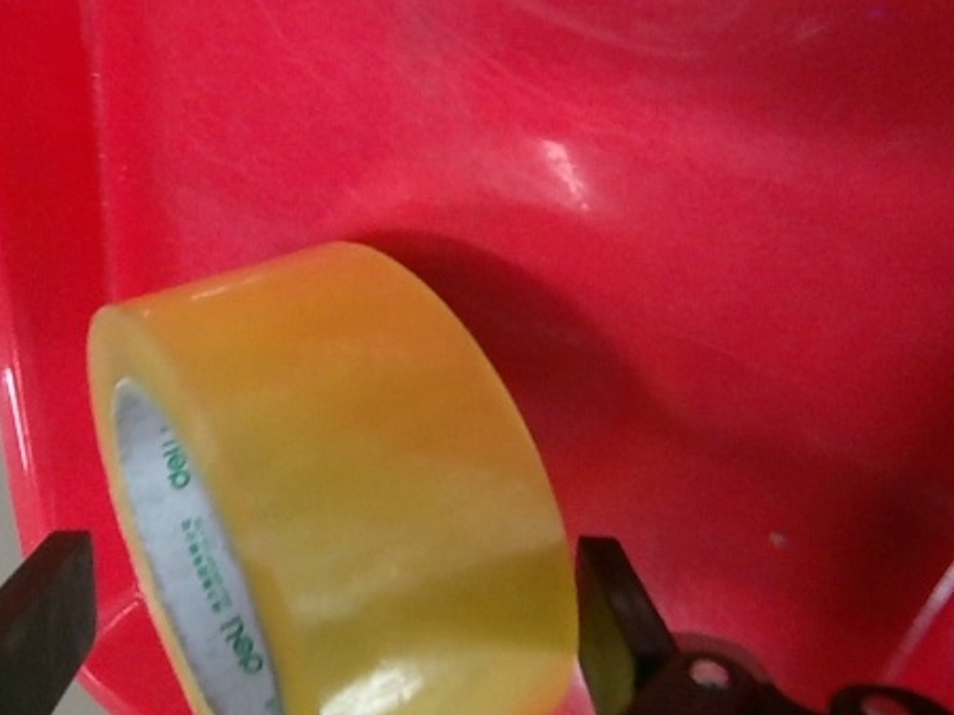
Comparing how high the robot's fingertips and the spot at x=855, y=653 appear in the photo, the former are higher.
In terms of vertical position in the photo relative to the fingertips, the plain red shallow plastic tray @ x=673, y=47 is further up.
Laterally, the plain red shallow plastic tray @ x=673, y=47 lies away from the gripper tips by 5.8 cm to the right.
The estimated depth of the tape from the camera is 11.6 cm.
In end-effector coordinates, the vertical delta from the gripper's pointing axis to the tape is 3.1 cm up.
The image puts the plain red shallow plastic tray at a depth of 13.9 cm.
